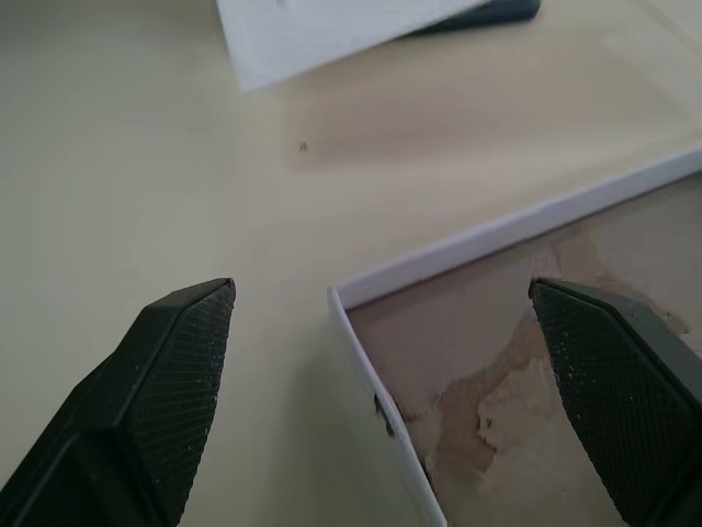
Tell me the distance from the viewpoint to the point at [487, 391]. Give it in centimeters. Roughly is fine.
13 centimeters.
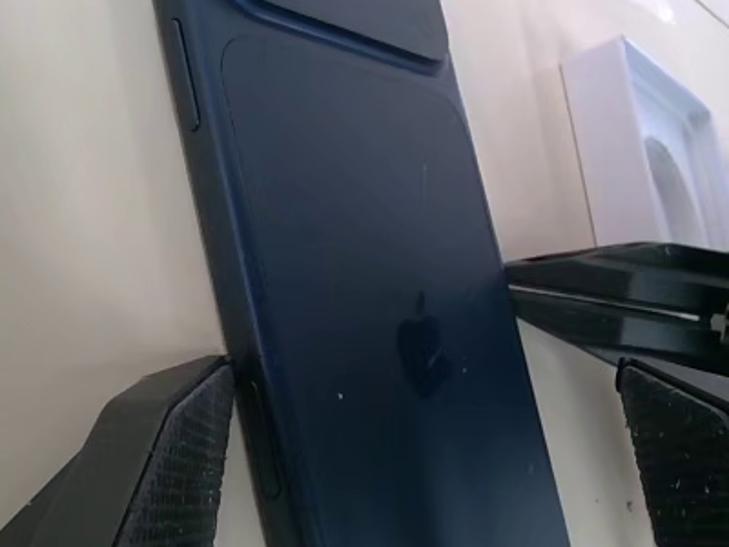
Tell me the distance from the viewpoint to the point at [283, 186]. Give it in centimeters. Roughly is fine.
12 centimeters.
